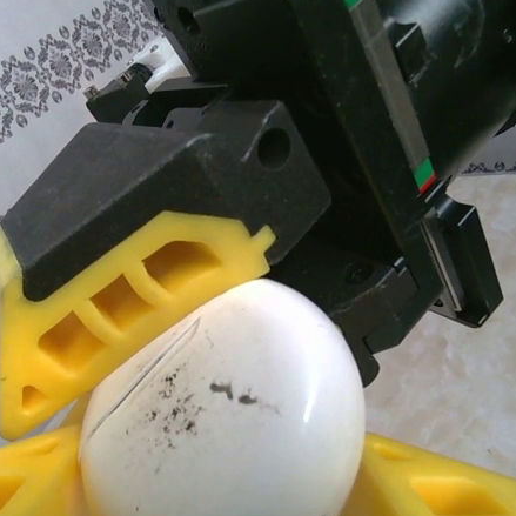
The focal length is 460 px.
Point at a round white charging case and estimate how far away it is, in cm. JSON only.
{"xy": [223, 433], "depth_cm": 6.8}
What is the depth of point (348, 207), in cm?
8.6
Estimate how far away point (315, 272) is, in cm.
9.6
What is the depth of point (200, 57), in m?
0.094
